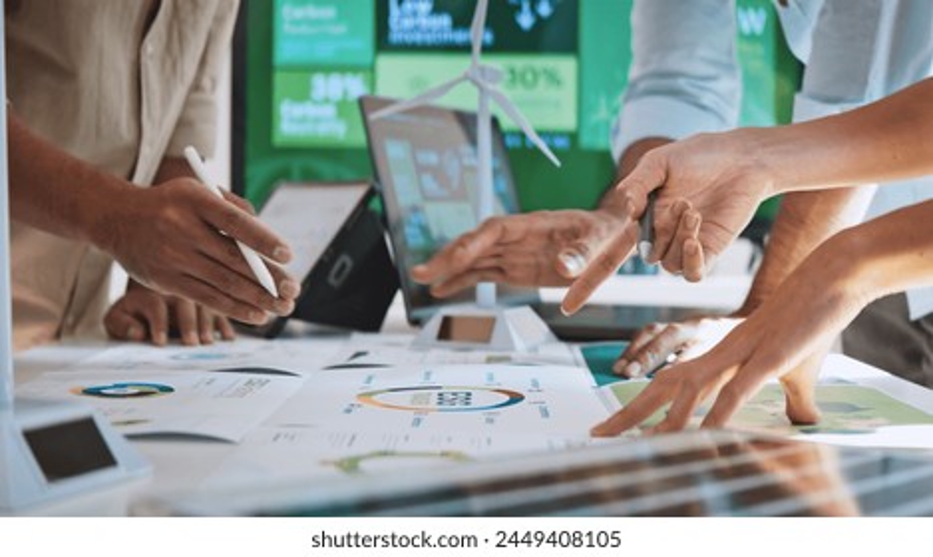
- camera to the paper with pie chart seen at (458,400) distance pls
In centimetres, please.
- The camera is 112.6 cm from the paper with pie chart seen at (458,400).
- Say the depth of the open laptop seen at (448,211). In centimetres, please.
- Estimated at 167.4 cm.
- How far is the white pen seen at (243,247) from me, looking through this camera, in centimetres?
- That's 117.0 cm.
